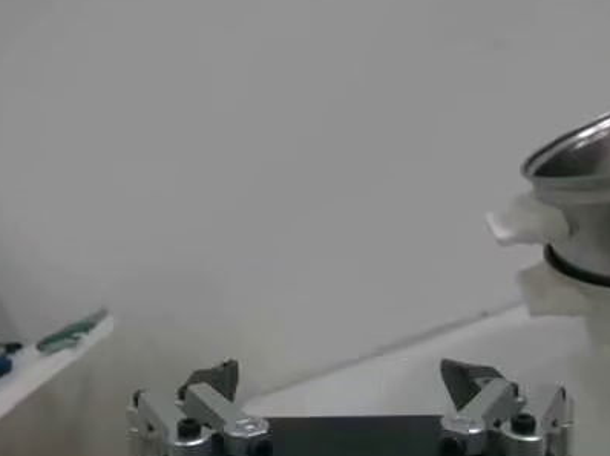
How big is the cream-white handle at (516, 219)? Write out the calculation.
Real size ≈ 5.6 cm
Edge pixels: (488, 221), (564, 217)
Size in the image = √((564 - 488)² + (221 - 217)²) = 76 px
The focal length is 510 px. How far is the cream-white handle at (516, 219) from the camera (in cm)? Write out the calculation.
Depth = focal length × real size / size in the image = 510 × 5.6 / 76 = 37.6 cm
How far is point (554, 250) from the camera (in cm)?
38.5
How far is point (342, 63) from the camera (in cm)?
65.2
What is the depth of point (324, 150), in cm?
67.8
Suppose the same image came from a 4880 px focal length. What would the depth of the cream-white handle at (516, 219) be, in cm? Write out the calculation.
Depth = focal length × real size / size in the image = 4880 × 5.6 / 76 = 359.6 cm
